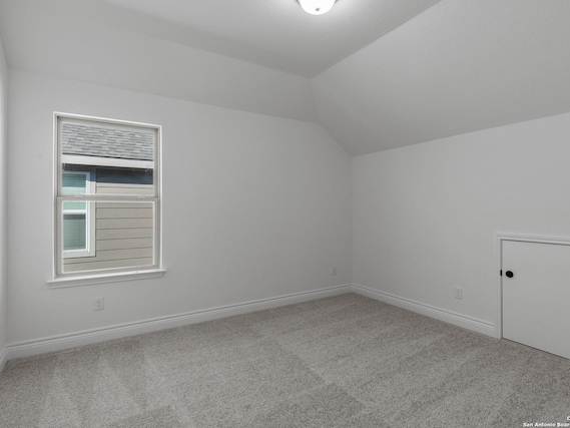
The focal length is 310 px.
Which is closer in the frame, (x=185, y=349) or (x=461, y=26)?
(x=461, y=26)

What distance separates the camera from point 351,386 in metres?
2.14

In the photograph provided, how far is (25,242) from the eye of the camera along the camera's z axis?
2591 millimetres

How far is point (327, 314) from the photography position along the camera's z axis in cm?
357

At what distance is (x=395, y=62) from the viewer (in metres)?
2.75

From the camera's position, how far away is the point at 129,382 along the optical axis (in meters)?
2.21

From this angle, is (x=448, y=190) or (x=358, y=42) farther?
(x=448, y=190)

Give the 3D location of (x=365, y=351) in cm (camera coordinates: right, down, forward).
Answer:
(68, 116, 265)

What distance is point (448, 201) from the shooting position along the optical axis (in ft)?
10.8

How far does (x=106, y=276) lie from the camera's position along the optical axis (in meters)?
2.89

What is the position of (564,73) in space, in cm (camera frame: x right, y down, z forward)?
(198, -99, 219)

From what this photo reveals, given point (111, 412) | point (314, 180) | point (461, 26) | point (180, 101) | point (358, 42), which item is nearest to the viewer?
point (111, 412)

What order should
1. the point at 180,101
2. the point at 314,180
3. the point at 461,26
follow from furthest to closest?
the point at 314,180 > the point at 180,101 > the point at 461,26

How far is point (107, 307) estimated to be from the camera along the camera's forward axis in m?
2.90

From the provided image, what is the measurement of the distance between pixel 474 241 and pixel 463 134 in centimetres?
107

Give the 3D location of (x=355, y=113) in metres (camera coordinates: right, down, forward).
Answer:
(0.81, -1.16, 3.62)

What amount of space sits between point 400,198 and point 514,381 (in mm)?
2149

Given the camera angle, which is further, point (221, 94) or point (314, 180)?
point (314, 180)

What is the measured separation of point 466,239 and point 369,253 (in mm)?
1334

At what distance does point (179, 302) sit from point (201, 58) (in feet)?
7.83

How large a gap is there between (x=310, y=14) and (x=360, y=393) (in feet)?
8.80

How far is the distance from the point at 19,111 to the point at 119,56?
91 centimetres

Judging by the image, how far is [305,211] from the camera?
4064mm
